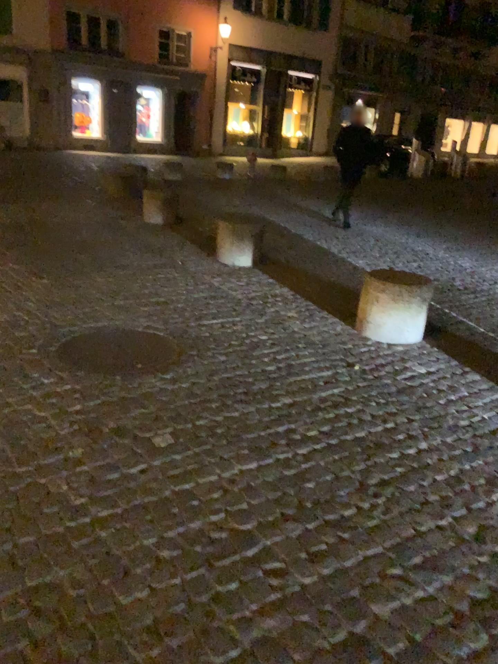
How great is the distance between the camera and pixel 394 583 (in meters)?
1.80

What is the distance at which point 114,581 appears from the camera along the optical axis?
171cm

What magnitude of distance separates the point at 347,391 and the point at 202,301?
170cm

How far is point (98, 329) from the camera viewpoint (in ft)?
12.0

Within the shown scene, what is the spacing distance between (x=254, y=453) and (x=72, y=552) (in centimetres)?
90

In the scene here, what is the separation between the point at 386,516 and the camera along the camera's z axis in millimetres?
2127

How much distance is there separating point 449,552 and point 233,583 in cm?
80

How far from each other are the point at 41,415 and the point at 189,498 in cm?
92

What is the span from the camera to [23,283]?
444 cm

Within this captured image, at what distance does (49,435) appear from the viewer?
8.01ft

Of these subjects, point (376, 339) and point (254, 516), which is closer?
point (254, 516)

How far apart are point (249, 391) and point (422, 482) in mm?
1032

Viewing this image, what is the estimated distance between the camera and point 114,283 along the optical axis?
4.68m

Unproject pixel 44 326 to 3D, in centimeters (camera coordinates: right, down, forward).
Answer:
(-134, 1, 362)

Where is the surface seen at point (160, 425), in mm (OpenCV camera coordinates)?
(-411, 474, 2604)

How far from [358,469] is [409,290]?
1788 mm

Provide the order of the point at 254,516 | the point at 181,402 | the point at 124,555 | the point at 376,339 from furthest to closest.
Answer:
the point at 376,339 → the point at 181,402 → the point at 254,516 → the point at 124,555

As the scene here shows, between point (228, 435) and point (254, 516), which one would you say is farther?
point (228, 435)

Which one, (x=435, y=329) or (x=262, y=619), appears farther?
(x=435, y=329)

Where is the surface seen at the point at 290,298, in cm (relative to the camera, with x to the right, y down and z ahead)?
(37, -23, 479)

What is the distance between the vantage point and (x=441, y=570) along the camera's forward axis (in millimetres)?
1881

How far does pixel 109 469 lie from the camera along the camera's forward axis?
2.25 meters

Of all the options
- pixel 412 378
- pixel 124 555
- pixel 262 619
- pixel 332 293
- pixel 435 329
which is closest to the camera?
pixel 262 619
